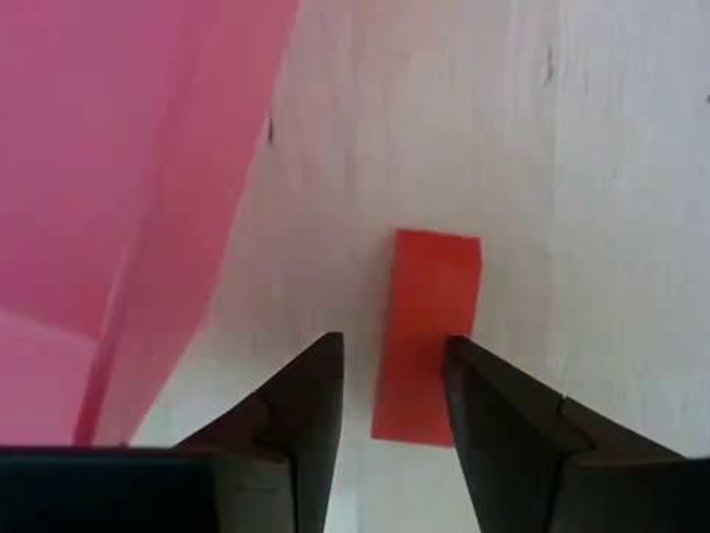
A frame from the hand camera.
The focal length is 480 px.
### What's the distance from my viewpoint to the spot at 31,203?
roughly 12.0 centimeters

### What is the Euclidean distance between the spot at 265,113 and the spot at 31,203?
roughly 6.4 centimeters

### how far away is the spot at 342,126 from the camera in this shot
roughly 11.6 centimeters

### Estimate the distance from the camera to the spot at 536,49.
roughly 11.6 centimeters

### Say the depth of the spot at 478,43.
roughly 11.5 centimeters

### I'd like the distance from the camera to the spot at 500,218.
roughly 12.0 centimeters

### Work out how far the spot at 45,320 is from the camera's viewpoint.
roughly 12.3 centimeters

